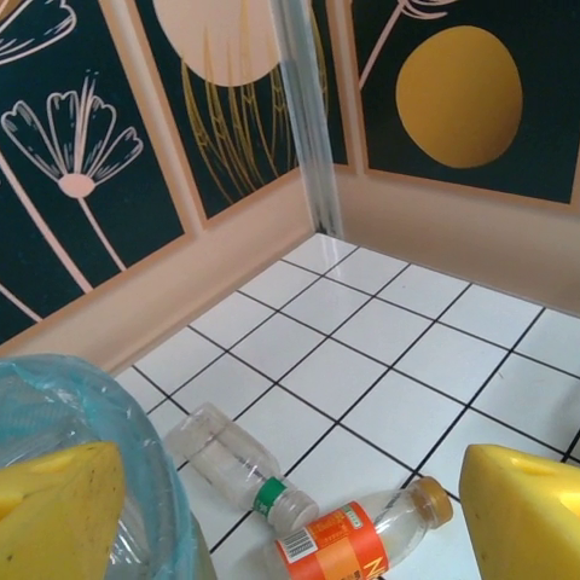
<question>Should the gripper go up or down in the onboard camera view so it's aimed squarely at the orange label at 364,532?</question>
<answer>Down</answer>
<question>How far in front of the tool tip does the orange label at 364,532 sit along the tool axis, ignoring sideways offset?</question>
<answer>182 mm</answer>
<question>Is the orange label at 364,532 to the gripper's left or to its right?</question>
<answer>Right</answer>
